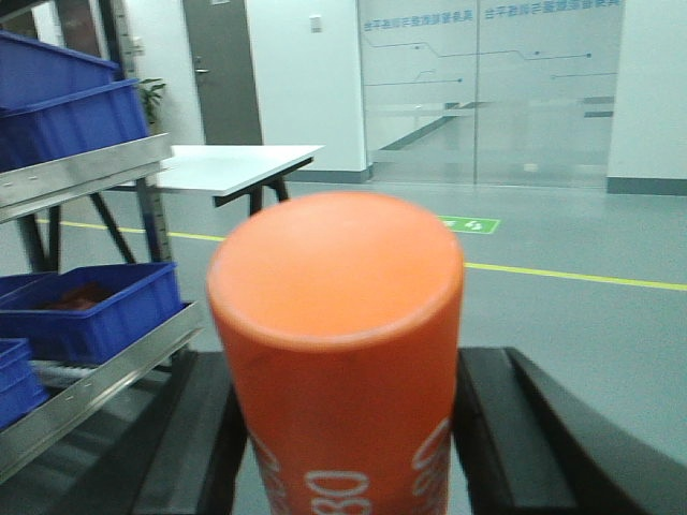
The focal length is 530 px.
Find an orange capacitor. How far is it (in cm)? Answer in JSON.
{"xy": [338, 354], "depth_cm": 7.3}
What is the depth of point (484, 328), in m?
2.377
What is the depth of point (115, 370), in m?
1.362
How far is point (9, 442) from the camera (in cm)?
109.9
